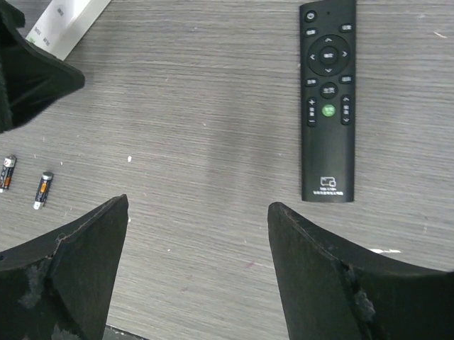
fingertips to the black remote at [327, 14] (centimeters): 17.8
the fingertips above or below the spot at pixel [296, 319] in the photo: above
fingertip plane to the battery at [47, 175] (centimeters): 11.8
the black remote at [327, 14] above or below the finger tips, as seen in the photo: above
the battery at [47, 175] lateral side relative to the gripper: left
